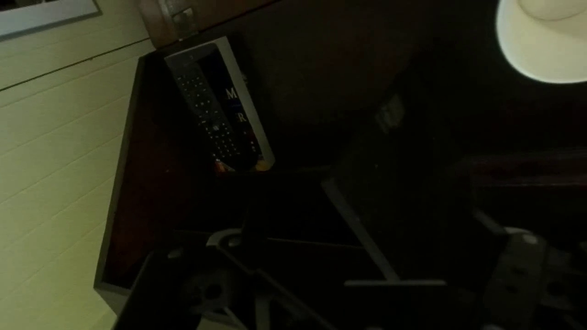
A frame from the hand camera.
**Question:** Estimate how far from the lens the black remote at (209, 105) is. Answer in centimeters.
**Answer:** Approx. 45.3 centimeters.

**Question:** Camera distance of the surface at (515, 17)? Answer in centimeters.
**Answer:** Approx. 22.9 centimeters.

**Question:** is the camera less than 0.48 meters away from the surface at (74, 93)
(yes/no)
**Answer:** No.

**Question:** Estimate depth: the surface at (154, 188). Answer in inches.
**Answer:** Approx. 20.0 inches.

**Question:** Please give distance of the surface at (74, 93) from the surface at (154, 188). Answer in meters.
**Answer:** Approx. 0.531 meters.

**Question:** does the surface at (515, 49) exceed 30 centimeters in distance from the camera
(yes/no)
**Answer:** No.

